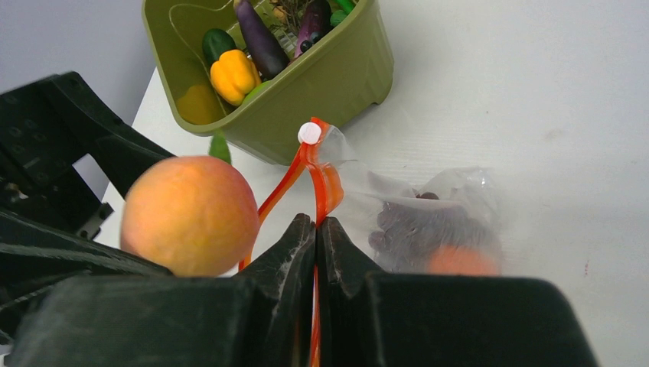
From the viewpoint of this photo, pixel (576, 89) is 36.1 centimetres away.
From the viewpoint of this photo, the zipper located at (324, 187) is 14.0 centimetres away.
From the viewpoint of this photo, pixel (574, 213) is 32.4 centimetres away.
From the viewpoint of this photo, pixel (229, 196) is 17.3 centimetres away.
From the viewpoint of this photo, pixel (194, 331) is 3.2 centimetres away.
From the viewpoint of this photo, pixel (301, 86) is 34.8 centimetres away.
